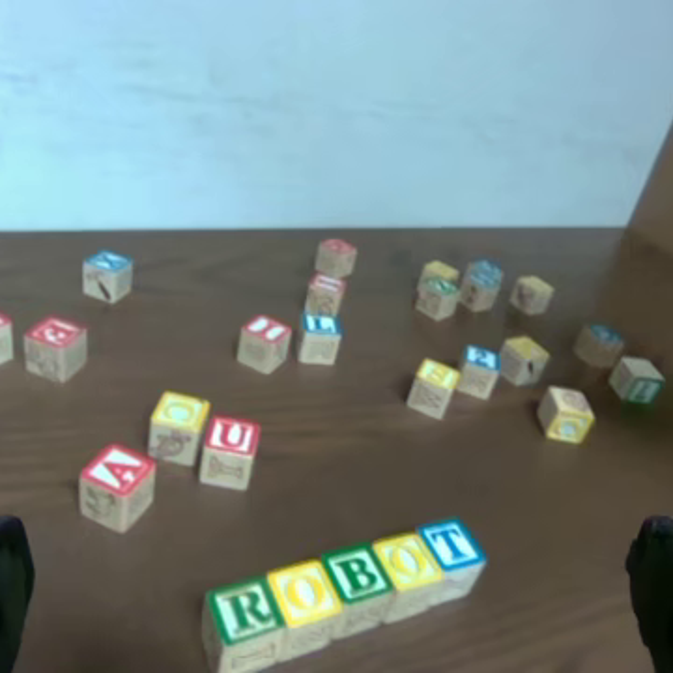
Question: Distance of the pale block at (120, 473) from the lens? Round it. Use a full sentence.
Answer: The camera sees the pale block at (120, 473) at a depth of 32 cm.

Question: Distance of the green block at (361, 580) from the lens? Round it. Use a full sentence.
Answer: The camera sees the green block at (361, 580) at a depth of 30 cm.

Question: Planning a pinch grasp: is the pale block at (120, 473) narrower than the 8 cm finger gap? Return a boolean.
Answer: True

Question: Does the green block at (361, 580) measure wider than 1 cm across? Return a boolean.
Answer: True

